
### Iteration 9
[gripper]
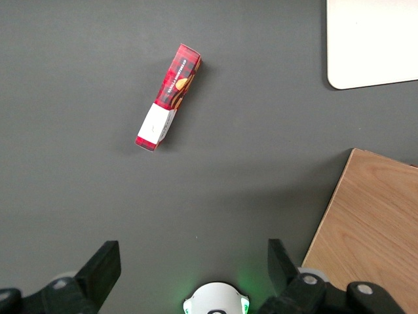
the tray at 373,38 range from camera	56 cm
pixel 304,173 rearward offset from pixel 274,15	9 cm

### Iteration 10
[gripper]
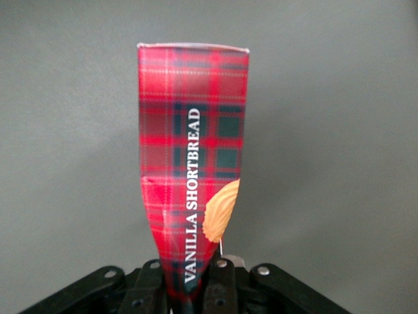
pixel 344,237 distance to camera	35 cm
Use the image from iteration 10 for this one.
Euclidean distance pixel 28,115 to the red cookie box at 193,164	25 cm
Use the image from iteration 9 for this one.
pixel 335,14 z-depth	55 cm
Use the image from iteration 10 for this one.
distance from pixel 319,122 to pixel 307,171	6 cm
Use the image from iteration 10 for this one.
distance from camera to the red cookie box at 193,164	9 cm
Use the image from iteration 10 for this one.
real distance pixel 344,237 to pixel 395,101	19 cm
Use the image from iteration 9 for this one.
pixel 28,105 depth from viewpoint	59 cm
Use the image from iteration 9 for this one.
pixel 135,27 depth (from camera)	55 cm
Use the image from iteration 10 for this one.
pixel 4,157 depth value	27 cm
